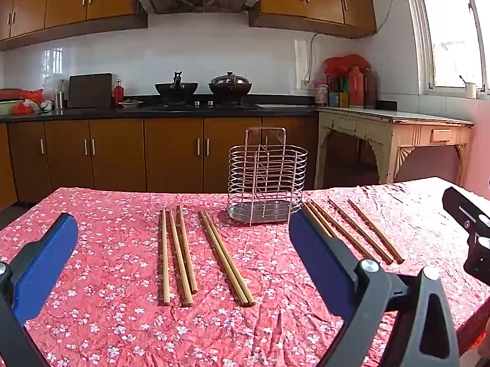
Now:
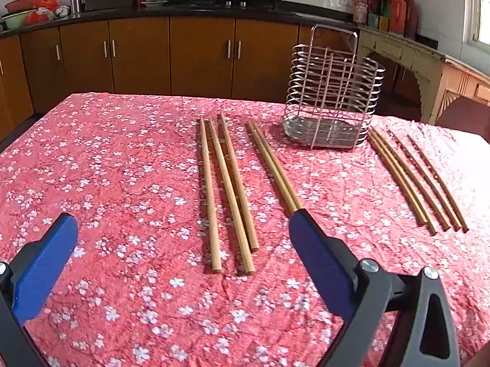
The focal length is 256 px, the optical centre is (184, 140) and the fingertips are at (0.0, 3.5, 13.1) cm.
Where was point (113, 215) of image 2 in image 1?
[96, 272]
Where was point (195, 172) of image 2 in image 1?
[155, 246]
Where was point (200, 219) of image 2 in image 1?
[157, 275]
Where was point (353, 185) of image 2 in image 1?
[282, 247]
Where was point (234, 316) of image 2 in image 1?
[178, 330]
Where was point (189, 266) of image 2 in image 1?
[148, 301]
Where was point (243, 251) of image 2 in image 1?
[186, 292]
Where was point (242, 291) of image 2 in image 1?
[184, 315]
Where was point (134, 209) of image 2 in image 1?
[111, 269]
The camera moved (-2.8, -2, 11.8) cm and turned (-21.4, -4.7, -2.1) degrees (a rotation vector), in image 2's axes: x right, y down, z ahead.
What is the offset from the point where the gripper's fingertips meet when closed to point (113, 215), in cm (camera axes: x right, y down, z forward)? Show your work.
Same point in image 1: (96, 272)
Lens distortion: too large to triangulate
Estimated depth ≈ 23.5 cm
Right of the camera ≈ -6.9 cm
Down from the camera ≈ 7.3 cm
Offset = (right, down, depth) - fingertips = (-6.9, 7.3, 23.5) - (0.0, 3.5, 13.1) = (-6.9, 3.8, 10.4) cm
Is that point where the fingertips would close? no
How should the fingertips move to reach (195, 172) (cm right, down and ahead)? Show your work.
Same point in image 1: (155, 246)
Lens distortion: too large to triangulate
Estimated depth ≈ 29.5 cm
Right of the camera = (x - centre x) · depth / focal length = (195 - 184) · 29.5 / 256 = 1.3 cm
Down from the camera = (y - centre y) · depth / focal length = (172 - 140) · 29.5 / 256 = 3.7 cm
Offset = (right, down, depth) - fingertips = (1.3, 3.7, 29.5) - (0.0, 3.5, 13.1) = (1.3, 0.2, 16.4) cm
Is that point where the fingertips would close? no
